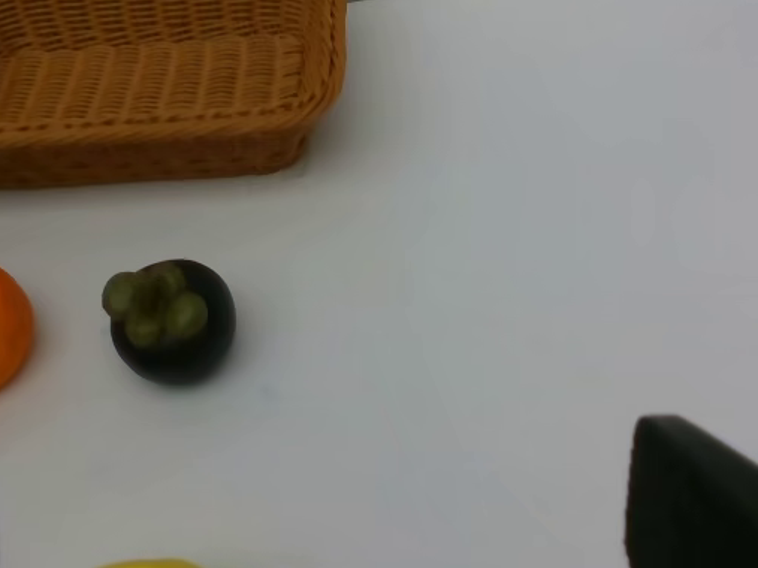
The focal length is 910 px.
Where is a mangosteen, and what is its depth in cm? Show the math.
Location: (171, 311)
Edges: (112, 340), (233, 307)
Size in the image = sqrt((233 - 112)^2 + (340 - 307)^2) = 125 px
Physical size: about 6.0 cm
Depth = focal length * physical size / size in the image = 910 * 6.0 / 125 = 43.7 cm
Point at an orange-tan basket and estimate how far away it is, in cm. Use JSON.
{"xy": [192, 63], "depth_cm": 65.5}
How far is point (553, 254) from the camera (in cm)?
48.3
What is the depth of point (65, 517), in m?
0.416
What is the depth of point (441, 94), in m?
0.586
